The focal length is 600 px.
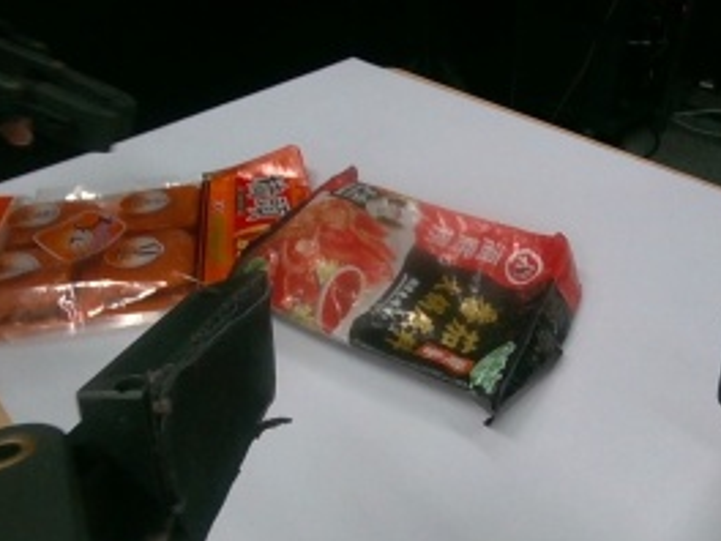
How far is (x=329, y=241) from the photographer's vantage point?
1.286ft

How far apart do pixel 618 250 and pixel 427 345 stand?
0.181m

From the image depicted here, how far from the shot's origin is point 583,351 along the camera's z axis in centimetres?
34.8

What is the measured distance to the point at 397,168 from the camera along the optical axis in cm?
53.8

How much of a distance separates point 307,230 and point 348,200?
45 millimetres

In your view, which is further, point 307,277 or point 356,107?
point 356,107

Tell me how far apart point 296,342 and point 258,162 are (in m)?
0.215

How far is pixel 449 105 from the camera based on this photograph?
2.084ft

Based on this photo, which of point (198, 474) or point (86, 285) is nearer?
point (198, 474)

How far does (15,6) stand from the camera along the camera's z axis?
105.1 centimetres

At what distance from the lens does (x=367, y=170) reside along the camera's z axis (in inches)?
21.23

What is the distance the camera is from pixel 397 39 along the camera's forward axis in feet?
5.556

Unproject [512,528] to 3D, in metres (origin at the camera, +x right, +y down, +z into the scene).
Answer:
(0.071, 0.121, 0.270)

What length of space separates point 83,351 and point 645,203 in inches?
16.66

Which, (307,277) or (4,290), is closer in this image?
(307,277)

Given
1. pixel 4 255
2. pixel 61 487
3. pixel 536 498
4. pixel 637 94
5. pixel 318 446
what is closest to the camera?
pixel 61 487

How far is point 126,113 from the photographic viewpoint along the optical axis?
34.5 centimetres

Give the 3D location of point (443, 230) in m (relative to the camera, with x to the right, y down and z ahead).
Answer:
(0.060, -0.028, 0.418)

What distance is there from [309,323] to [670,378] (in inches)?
8.40

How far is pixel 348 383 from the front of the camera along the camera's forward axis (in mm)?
350

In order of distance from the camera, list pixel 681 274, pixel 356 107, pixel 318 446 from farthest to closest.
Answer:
pixel 356 107, pixel 681 274, pixel 318 446

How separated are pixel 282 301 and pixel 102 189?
26.6 centimetres

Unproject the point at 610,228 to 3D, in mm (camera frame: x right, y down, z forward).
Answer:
(195, -33, 442)
